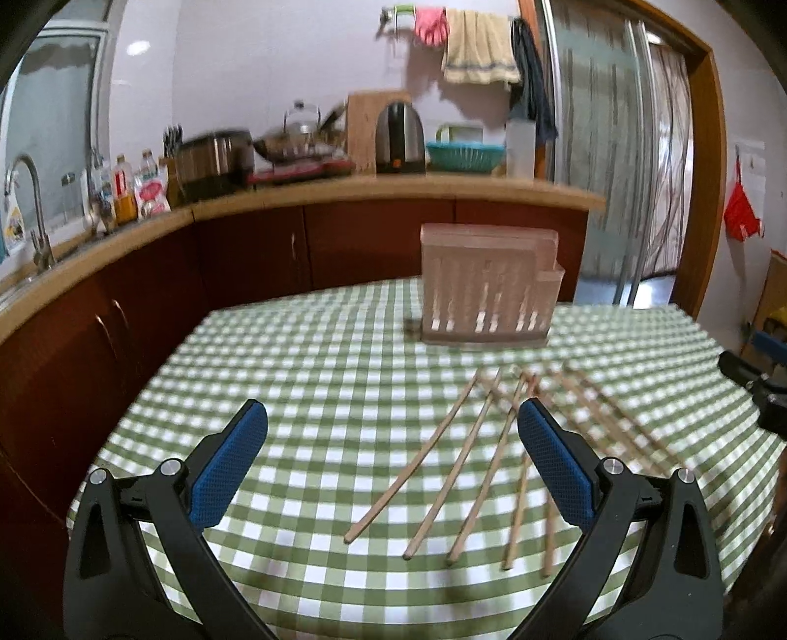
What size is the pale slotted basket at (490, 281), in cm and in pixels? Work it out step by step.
Physical span ≈ 15.4 cm
Edges: (489, 342), (493, 226)
Span in pixels = √((493 − 489)² + (342 − 226)²) = 116 px
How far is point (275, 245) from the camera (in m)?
0.74
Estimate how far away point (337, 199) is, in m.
0.68
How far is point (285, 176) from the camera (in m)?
0.74
